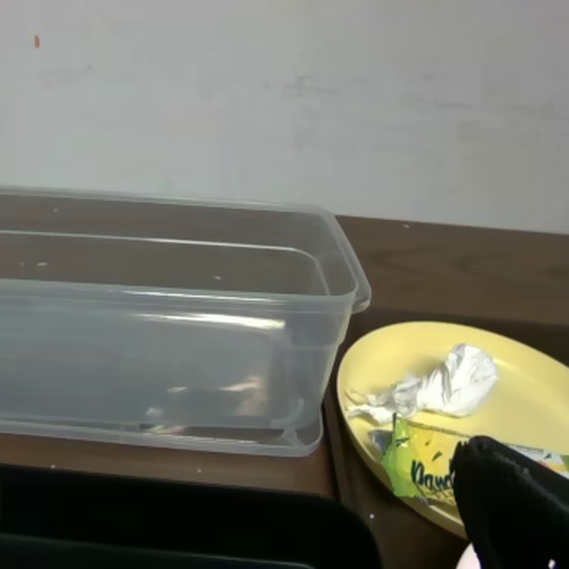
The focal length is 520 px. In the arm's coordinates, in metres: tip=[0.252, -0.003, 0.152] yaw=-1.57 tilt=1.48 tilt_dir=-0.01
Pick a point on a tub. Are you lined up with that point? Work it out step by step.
Tub: pixel (59, 316)
Where the gripper would land if lowered vertically: below the picture
Offset right in the picture ≈ -0.075 m
Offset up in the picture ≈ 0.153 m
Picture right, in the arm's axes = (cos(yaw), sin(yaw)) = (cos(-1.57), sin(-1.57)) = (0.001, -1.000)
Picture up, in the arm's axes = (-sin(yaw), cos(yaw)) = (1.000, 0.001)
Move = offset right × picture right + offset up × picture up = -0.075 × (0.001, -1.000) + 0.153 × (1.000, 0.001) = (0.153, 0.075) m
Goal = tip + move = (0.252, -0.003) + (0.153, 0.075) = (0.405, 0.072) m
Distance to move = √(0.153² + 0.075²) = 0.170 m
Lined up (within 0.02 m)? 0.170 ≥ 0.02, so no
